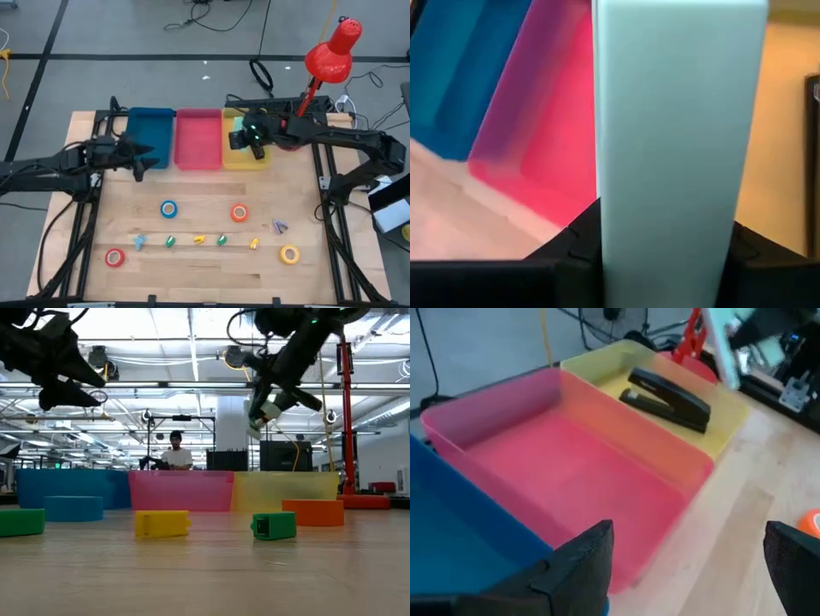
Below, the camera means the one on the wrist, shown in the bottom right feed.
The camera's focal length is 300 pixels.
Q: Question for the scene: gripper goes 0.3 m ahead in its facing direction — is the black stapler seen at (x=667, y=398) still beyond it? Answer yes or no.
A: Yes
